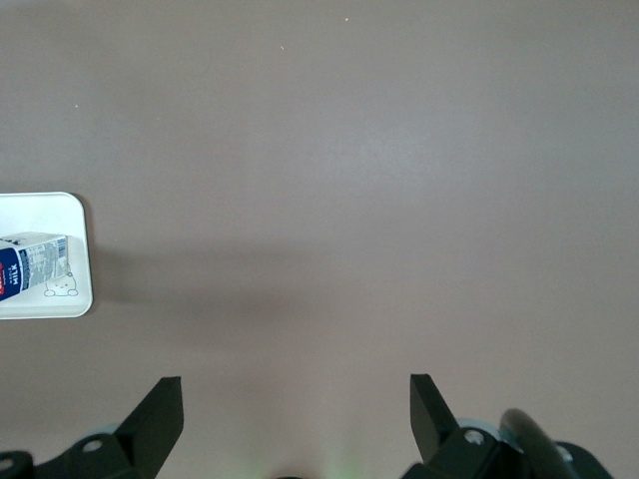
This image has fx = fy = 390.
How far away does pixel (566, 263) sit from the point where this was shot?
Around 68.1 cm.

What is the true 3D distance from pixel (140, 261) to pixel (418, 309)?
Straight line: 50.0 cm.

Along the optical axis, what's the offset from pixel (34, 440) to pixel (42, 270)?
Around -11.0 cm, I think.

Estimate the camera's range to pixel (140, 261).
Approximately 67.6 cm.

